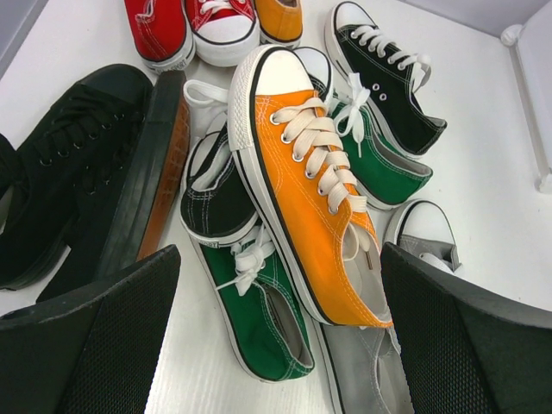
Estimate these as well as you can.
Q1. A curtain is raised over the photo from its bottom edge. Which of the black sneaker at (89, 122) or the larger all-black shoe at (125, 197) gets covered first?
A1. The larger all-black shoe.

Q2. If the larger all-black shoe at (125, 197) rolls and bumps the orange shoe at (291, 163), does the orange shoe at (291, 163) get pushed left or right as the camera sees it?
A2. Right.

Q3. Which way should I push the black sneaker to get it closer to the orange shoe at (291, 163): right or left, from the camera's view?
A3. Right.

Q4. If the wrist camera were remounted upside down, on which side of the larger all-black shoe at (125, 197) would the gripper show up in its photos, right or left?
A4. Left.

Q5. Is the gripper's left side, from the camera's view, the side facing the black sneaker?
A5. Yes.

